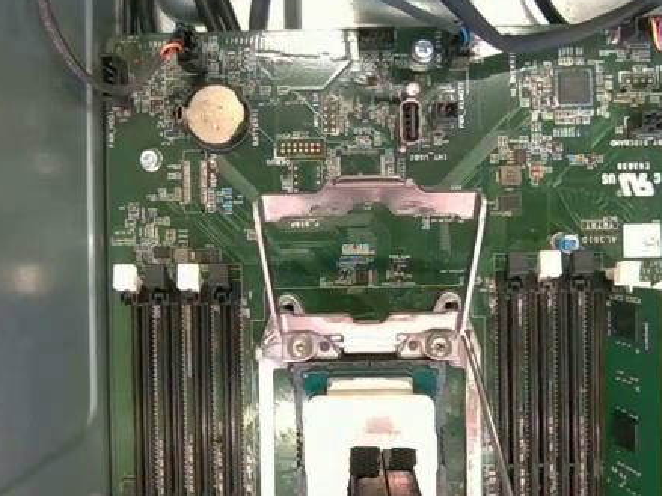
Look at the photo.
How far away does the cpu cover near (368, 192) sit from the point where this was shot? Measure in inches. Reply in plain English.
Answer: 6.0 inches.
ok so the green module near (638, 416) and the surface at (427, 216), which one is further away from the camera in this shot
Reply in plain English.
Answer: The surface at (427, 216) is further.
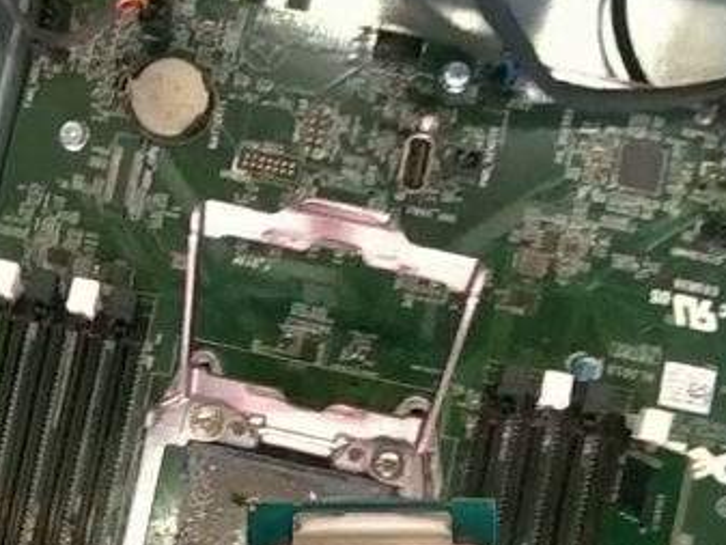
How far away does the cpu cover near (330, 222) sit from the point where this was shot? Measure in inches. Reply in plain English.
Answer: 8.6 inches.
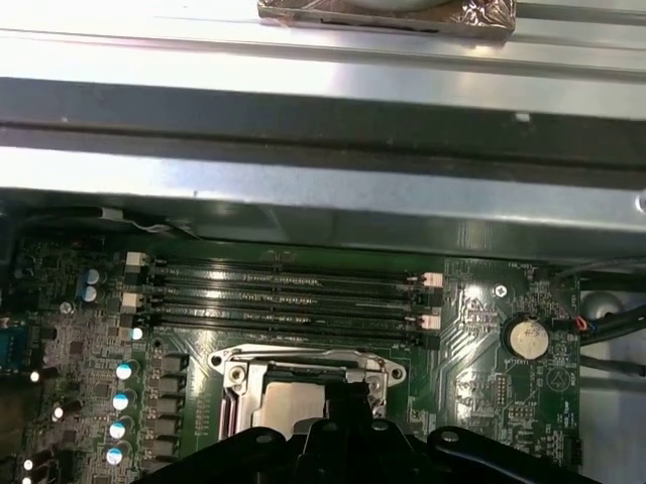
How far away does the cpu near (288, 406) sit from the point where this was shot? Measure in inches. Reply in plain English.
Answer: 7.8 inches.
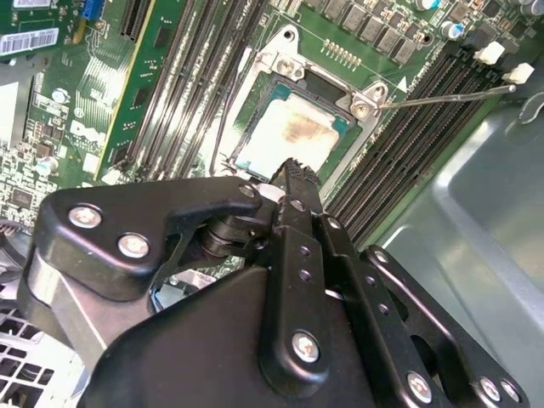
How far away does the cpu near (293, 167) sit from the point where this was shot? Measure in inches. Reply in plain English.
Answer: 6.3 inches.
